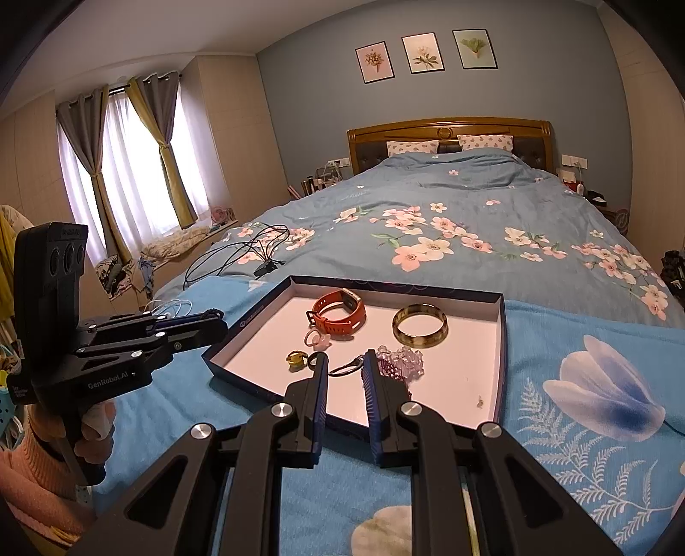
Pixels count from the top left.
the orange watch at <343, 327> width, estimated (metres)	0.06
